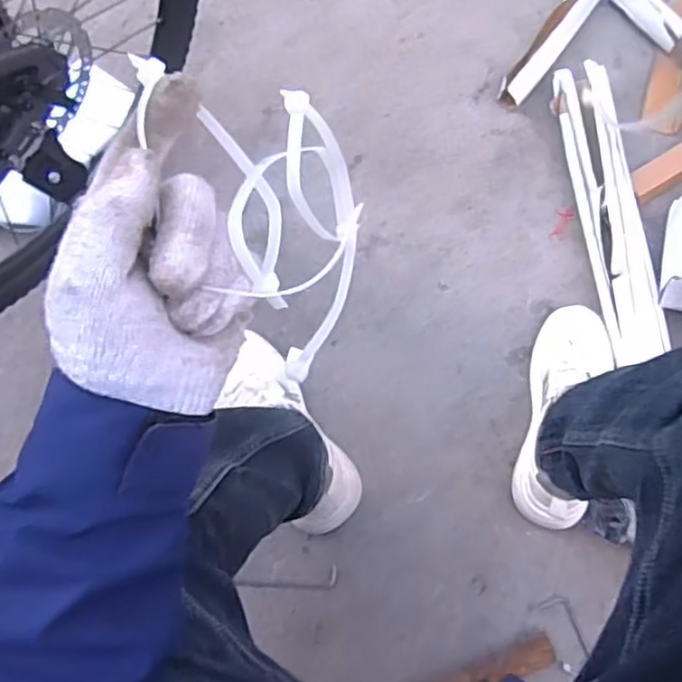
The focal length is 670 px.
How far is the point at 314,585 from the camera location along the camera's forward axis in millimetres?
860

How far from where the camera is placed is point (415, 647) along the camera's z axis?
32.22 inches

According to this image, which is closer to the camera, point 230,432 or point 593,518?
point 230,432

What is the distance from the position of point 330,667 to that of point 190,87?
709mm

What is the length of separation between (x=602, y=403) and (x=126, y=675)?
17.87 inches

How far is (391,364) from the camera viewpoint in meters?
0.917

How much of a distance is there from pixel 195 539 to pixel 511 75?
780mm

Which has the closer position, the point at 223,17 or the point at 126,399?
the point at 126,399

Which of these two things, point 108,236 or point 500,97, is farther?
point 500,97

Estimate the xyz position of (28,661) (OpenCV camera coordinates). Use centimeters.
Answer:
(-12.5, 12.9, 31.5)

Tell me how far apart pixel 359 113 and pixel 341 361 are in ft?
1.257

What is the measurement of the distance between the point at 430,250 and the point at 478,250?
6.8 cm

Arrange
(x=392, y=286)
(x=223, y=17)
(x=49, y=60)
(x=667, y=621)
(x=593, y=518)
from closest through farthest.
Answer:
(x=667, y=621) → (x=49, y=60) → (x=593, y=518) → (x=392, y=286) → (x=223, y=17)

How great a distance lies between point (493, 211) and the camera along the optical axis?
0.947m

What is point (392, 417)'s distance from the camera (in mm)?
899

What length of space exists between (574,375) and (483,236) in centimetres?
25.5

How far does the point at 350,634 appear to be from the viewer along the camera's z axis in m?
0.838

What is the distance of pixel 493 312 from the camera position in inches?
35.84

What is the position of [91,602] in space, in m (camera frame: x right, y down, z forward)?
(-0.105, 0.111, 0.326)

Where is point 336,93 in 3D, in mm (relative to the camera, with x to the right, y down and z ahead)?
(-5, -383, 1013)

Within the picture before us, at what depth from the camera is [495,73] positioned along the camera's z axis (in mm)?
990

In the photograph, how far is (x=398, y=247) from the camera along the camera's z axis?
952 millimetres

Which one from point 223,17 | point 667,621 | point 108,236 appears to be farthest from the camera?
point 223,17
